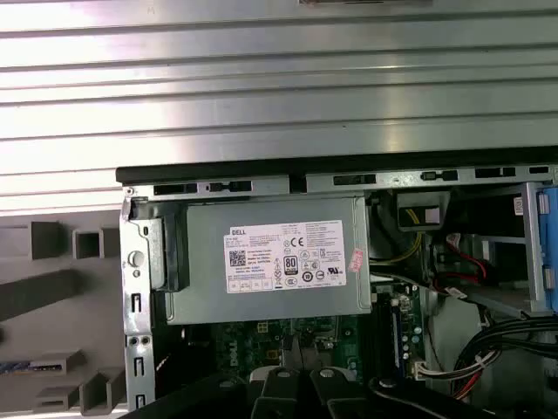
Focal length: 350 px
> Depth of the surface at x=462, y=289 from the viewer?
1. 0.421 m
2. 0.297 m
2
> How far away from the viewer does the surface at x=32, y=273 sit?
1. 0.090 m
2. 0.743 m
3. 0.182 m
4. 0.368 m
4
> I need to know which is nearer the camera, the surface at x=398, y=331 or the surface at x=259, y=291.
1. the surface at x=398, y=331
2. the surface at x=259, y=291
2
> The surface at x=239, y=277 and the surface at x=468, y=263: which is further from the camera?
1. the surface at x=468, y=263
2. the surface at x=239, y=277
1
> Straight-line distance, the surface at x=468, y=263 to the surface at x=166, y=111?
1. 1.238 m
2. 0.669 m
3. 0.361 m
3
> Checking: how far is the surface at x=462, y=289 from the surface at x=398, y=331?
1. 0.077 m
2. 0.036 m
1
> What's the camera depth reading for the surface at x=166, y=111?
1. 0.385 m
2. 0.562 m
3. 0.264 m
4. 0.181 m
1
